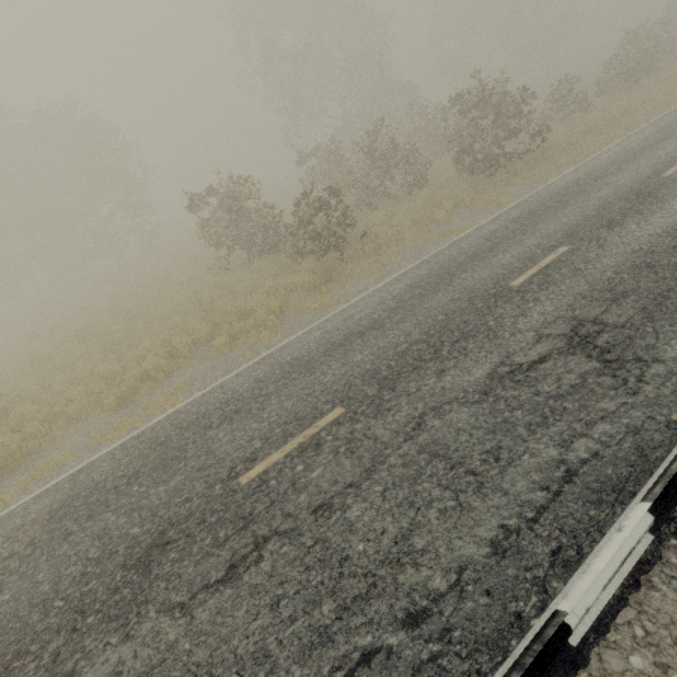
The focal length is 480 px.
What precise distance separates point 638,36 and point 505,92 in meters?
16.2

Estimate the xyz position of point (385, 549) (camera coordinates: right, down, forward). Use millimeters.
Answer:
(416, 1945, 4314)

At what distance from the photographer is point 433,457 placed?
5.27 metres

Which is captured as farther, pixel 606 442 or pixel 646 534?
pixel 606 442

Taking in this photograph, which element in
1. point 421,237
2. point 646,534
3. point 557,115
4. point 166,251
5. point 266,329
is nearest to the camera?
point 646,534

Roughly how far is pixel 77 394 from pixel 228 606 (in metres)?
9.31

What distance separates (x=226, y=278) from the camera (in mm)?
18604

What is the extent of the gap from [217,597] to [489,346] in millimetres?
4906

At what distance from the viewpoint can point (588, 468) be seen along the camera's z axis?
459cm

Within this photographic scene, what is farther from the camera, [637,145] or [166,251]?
[166,251]

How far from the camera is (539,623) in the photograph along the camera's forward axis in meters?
3.42

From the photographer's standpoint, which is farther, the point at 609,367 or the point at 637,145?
the point at 637,145

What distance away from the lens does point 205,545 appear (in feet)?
16.4

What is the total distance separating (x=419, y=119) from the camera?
2878 centimetres

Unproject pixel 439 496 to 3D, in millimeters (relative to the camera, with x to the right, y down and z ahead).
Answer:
(979, 1577, 4728)

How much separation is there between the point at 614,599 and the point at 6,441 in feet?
33.7

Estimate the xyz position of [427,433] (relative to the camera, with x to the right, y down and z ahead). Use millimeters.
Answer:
(1021, 1136, 5673)

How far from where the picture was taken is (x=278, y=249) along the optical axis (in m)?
19.1

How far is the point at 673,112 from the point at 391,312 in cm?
1586

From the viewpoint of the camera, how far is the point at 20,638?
4480 mm

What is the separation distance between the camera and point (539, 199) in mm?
13830

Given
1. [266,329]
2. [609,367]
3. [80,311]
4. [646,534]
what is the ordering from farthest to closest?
[80,311], [266,329], [609,367], [646,534]
